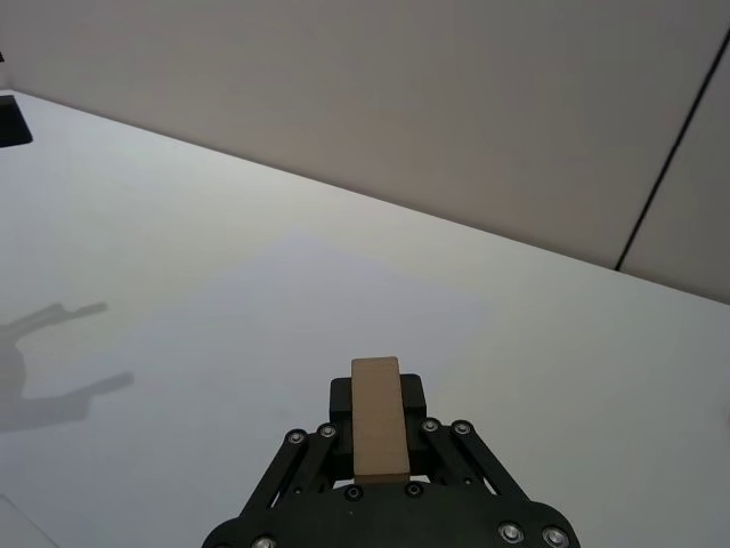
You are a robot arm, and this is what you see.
(1) Compute the depth of the spot at pixel (300, 73) in camera coordinates. I need it in centimeters.
Solution: 49.2
(2) which of the spot at (376, 417) and the spot at (309, 309) does the camera see from farther away
Solution: spot at (309, 309)
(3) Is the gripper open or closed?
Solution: The gripper is closed around a tan block.
(4) I want the one farther from the camera, the spot at pixel (194, 182) or the spot at pixel (129, 287).
Solution: spot at pixel (194, 182)
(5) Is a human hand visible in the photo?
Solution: No, none is visible.
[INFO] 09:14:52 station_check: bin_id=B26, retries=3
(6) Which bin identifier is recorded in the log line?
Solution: The recorded bin identifier is B26.
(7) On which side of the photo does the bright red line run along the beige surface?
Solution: The line is black, on the right.
